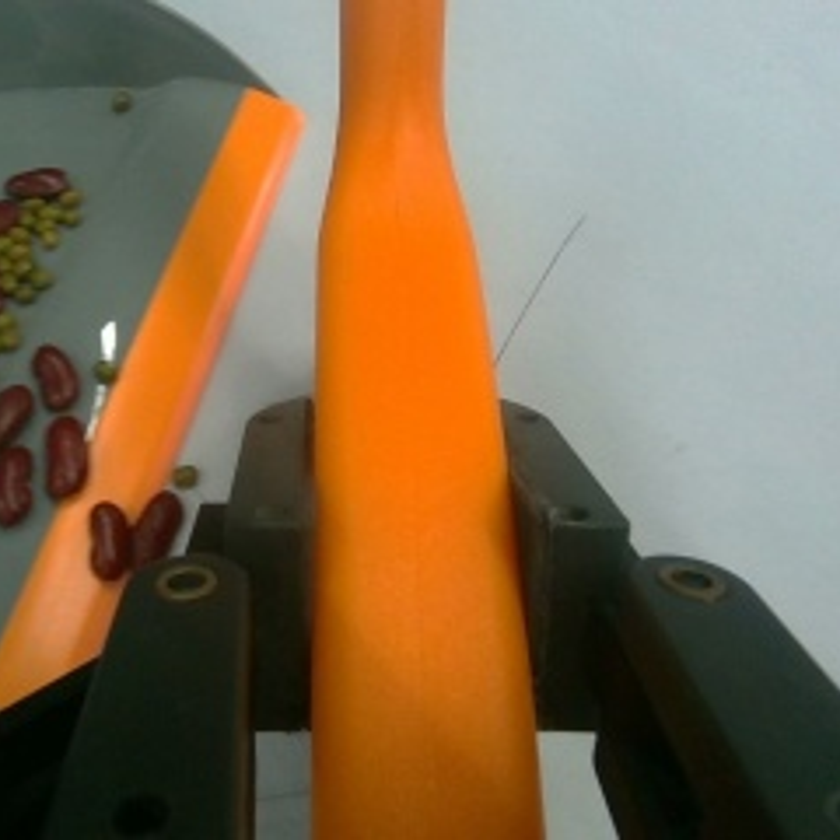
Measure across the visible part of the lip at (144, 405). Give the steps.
Physical size ≈ 1.7 cm
Edges: (115, 393), (188, 425)
Size in the image = √((188 - 115)² + (425 - 393)²) = 80 px
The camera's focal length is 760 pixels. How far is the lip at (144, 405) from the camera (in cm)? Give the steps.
Depth = focal length · physical size / size in the image = 760 · 1.7 / 80 = 16.1 cm
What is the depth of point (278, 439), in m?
0.098
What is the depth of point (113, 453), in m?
0.154
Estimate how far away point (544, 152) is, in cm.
20.5
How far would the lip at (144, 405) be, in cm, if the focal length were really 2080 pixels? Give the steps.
Depth = focal length · physical size / size in the image = 2080 · 1.7 / 80 = 44.2 cm
